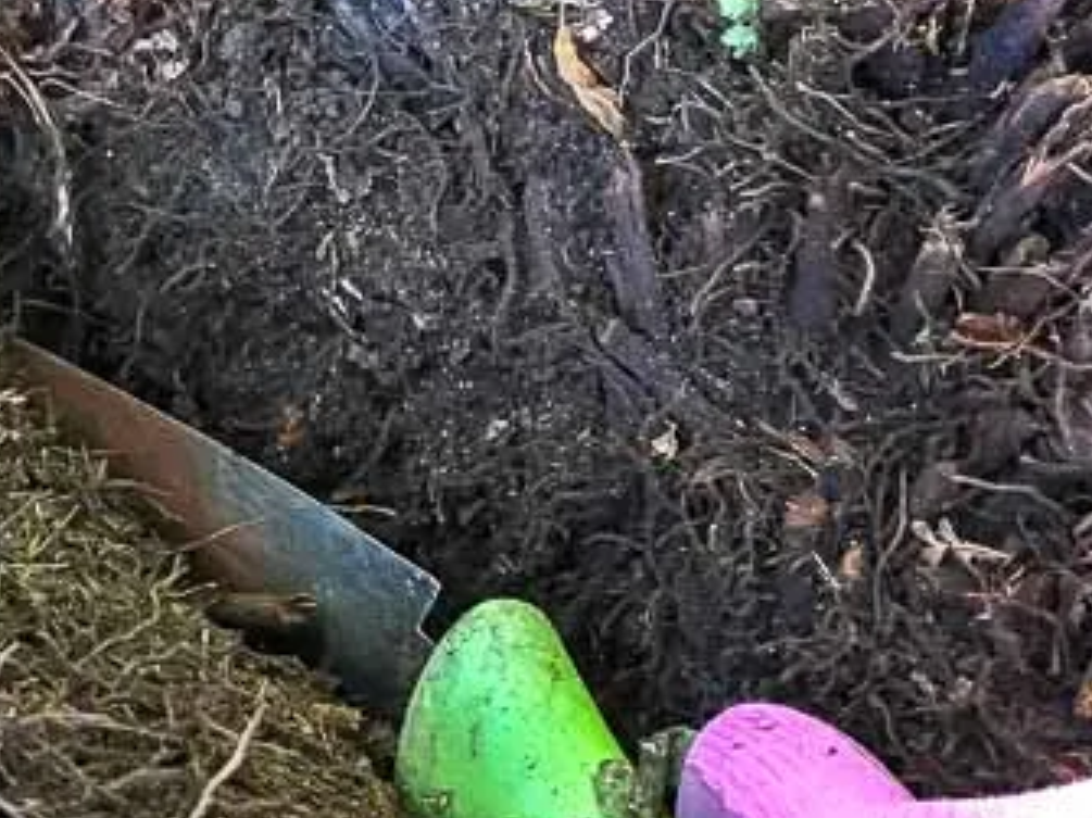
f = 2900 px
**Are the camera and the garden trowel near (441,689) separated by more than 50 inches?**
no

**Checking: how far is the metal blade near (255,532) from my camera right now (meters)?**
0.705 meters

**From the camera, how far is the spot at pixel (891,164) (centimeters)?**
61.8 centimeters

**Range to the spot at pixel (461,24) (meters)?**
0.672 meters

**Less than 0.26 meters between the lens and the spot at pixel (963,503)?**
no

